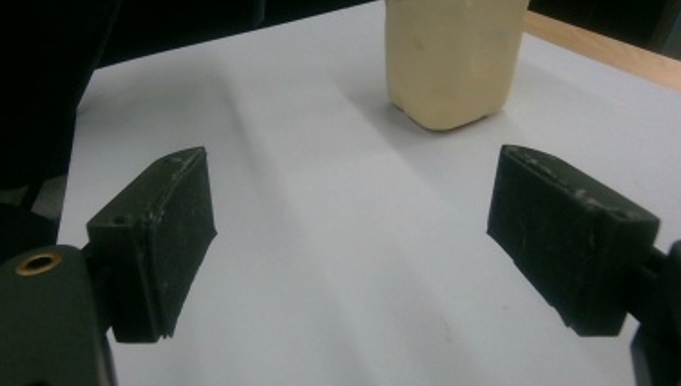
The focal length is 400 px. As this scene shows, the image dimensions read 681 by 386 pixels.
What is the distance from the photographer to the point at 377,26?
51.2 cm

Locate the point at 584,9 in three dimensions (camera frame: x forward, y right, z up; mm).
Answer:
(1226, 751, 566)

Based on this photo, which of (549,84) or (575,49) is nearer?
(549,84)

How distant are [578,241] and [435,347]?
0.134 meters

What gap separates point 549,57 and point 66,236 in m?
0.466

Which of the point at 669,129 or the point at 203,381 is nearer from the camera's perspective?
the point at 203,381

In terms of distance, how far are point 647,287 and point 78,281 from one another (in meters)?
0.095

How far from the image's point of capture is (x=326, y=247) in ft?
0.808

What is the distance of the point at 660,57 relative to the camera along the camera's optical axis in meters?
0.429

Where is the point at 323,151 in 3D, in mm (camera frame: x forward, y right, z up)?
(320, -14, 34)

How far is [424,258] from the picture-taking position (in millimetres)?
234

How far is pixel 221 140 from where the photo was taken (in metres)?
0.344

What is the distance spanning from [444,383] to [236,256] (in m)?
0.138

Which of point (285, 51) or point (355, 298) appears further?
point (285, 51)

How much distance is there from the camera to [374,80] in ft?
1.325

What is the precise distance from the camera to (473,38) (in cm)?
26.8

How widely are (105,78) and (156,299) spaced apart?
493 mm

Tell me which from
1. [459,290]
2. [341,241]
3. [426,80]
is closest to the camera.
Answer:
[459,290]

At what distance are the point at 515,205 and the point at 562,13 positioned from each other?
142.5 cm

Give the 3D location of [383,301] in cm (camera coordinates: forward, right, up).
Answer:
(21.5, 2.3, -5.8)

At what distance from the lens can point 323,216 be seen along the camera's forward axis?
266mm

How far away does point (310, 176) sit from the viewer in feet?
0.978

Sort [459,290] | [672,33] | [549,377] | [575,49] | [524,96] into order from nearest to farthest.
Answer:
[549,377] < [459,290] < [524,96] < [575,49] < [672,33]
